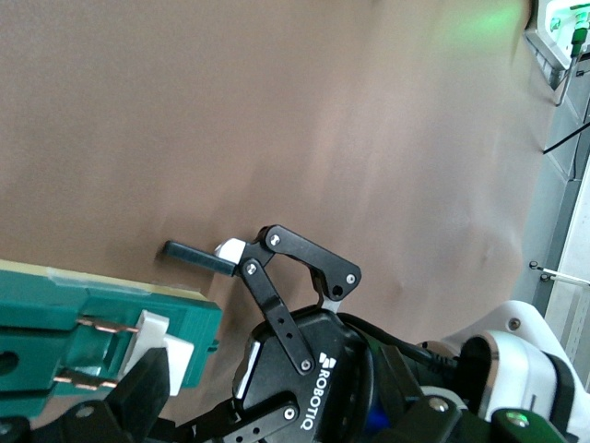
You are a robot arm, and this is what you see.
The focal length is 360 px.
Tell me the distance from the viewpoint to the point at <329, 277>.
I'd say 19.8 cm.
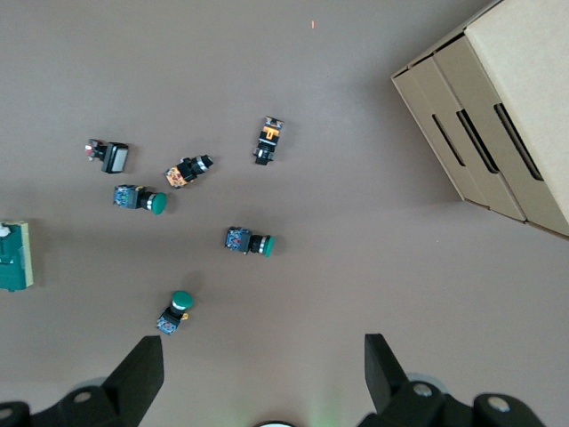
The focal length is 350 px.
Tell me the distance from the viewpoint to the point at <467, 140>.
I'd say 43.0 cm.
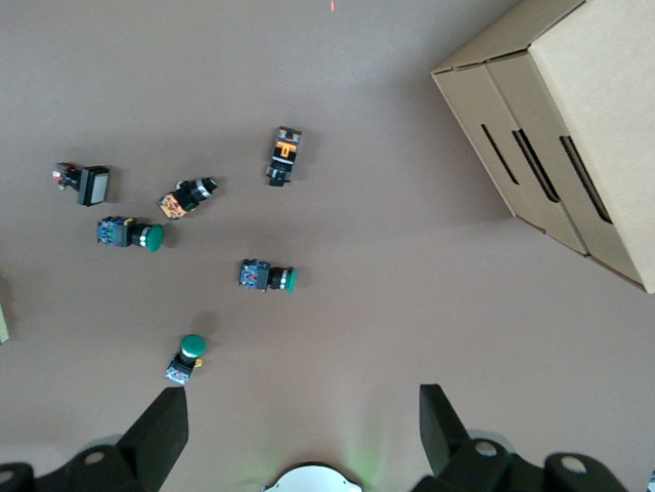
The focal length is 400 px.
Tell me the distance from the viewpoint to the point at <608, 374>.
I'd say 68.5 cm.
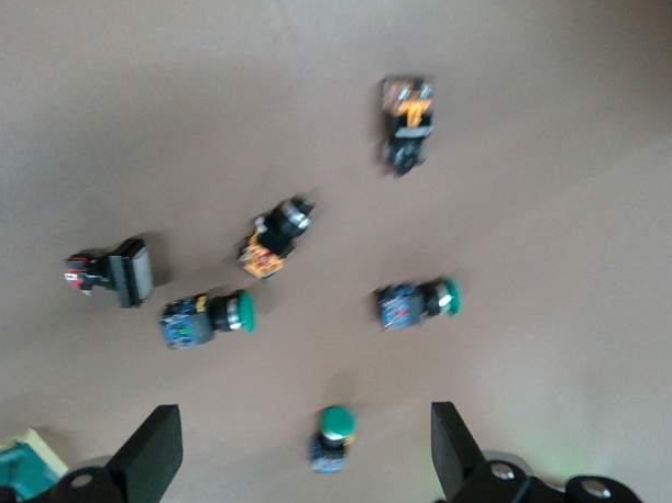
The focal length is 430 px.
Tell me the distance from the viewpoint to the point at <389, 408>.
I'd say 50.2 cm.
